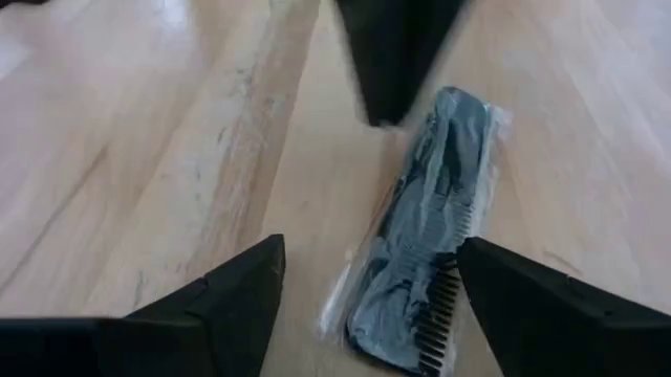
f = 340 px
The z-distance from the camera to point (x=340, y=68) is 14 cm.
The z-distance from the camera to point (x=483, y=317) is 9 cm.
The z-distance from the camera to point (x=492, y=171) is 11 cm.
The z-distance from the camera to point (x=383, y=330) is 8 cm.
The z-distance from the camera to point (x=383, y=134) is 12 cm.
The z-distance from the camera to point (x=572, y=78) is 15 cm.
